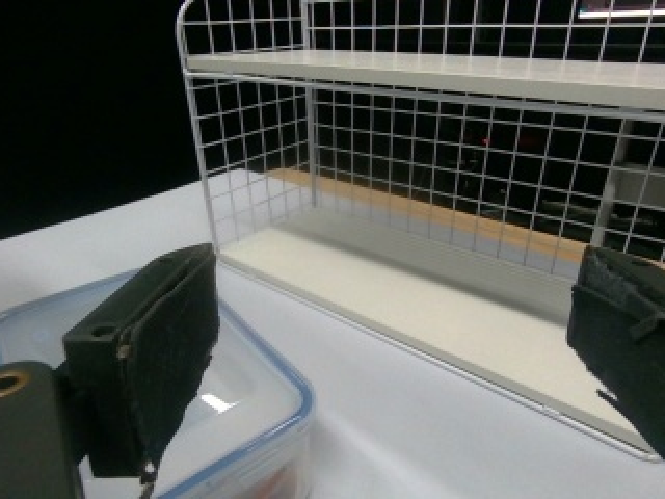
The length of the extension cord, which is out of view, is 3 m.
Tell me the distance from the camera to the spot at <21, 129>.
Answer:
630 mm or so.
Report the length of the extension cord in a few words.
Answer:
3 m long
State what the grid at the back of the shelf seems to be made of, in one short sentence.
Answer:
The grid seems to be made of metal wire.
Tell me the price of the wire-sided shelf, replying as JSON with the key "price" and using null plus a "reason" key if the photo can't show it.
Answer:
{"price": null, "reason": "The photo doesn't show what the shelf cost."}
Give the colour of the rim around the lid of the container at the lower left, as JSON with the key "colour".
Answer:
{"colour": "blue"}
